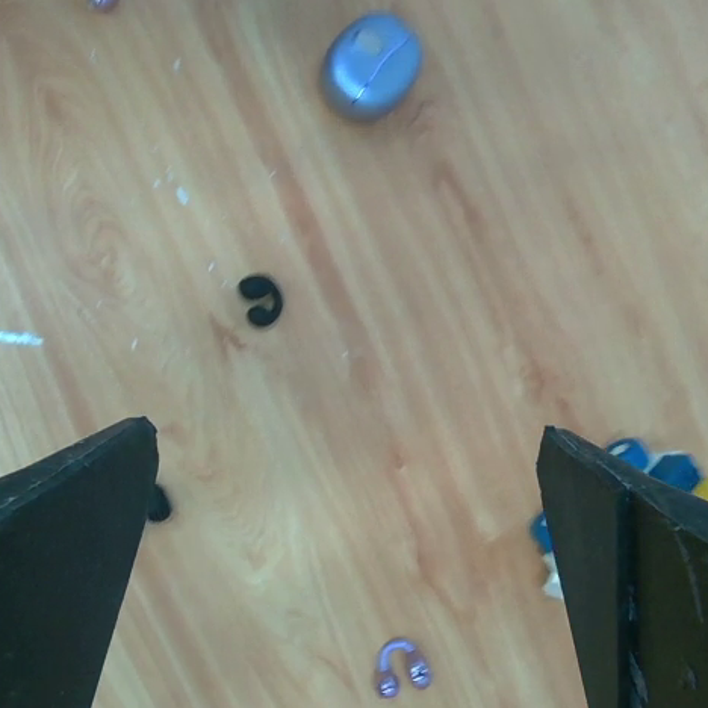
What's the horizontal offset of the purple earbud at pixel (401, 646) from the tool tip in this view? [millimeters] Right by 22 millimetres.
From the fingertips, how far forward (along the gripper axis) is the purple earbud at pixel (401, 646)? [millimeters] Approximately 18 millimetres.
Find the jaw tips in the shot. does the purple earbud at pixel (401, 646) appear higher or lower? Lower.
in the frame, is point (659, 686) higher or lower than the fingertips Lower.
